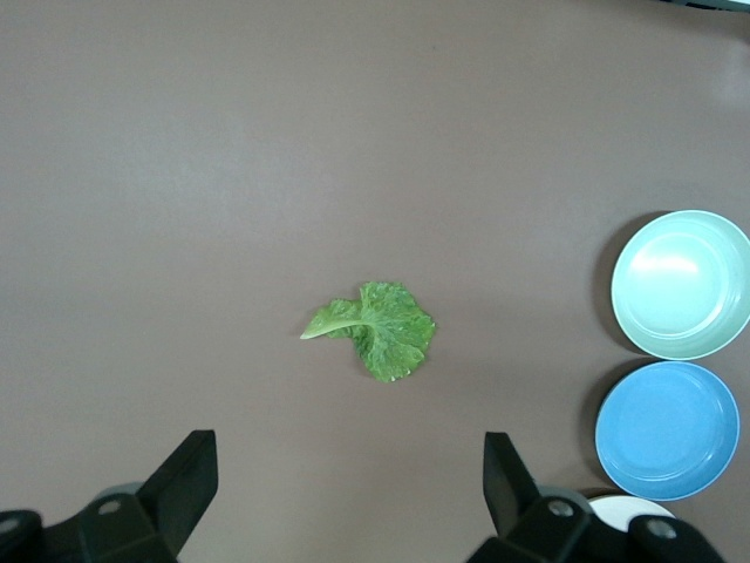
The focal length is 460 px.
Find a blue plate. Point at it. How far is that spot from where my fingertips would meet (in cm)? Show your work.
Where the fingertips would meet: pixel (350, 458), depth ≈ 16.4 cm
Blue plate: pixel (668, 425), depth ≈ 62.7 cm
Ahead = object depth - fingertip depth = 62.7 - 16.4 = 46.3 cm
Right of the fingertips ≈ 41.4 cm
Down from the fingertips ≈ 13.1 cm
Total distance = sqrt(ahead^2 + right^2 + down^2) = sqrt(46.3^2 + 41.4^2 + 13.1^2) = 63.5 cm
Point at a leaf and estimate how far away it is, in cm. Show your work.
Pixel: (391, 331)
Opposite edges: (331, 300), (426, 351)
Size in the image = sqrt((426 - 331)^2 + (351 - 300)^2) = 108 px
True size ≈ 14.3 cm
Distance from the camera = focal length * true size / size in the image = 460 * 14.3 / 108 = 60.9 cm
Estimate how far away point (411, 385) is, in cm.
62.3
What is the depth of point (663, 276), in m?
0.60
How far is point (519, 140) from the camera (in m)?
0.59
